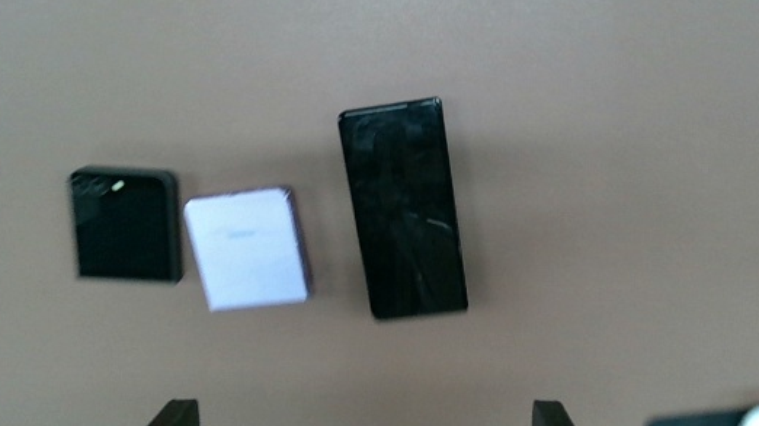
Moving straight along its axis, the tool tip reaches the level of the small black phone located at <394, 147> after 22.5 cm.
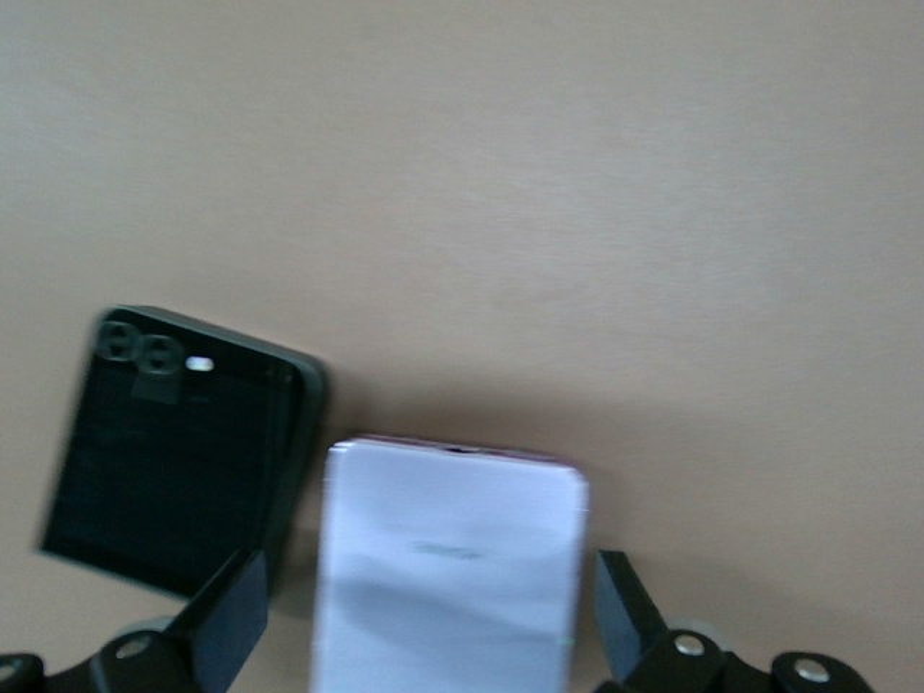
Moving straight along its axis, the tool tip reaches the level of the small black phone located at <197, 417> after 0.6 cm.
